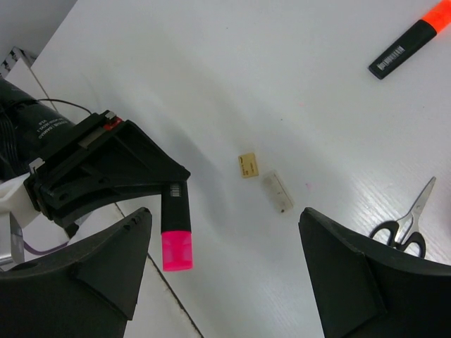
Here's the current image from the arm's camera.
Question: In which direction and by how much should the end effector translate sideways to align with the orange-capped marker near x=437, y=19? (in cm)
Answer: Approximately 24.2 centimetres right.

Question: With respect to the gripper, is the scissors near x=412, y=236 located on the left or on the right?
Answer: Should be right.

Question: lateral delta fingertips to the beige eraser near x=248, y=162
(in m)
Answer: 0.031 metres right to line up with the beige eraser near x=248, y=162.

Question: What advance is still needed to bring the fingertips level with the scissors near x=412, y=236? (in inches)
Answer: 2.8 inches from the fingertips.

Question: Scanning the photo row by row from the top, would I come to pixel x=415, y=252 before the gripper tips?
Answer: No.

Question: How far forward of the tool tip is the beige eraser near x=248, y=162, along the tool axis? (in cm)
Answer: Roughly 18.6 centimetres.

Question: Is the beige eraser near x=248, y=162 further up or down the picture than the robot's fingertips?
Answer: The beige eraser near x=248, y=162 is further up in the picture.

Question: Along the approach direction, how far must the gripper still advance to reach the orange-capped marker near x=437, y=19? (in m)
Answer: That'd be 0.253 metres.

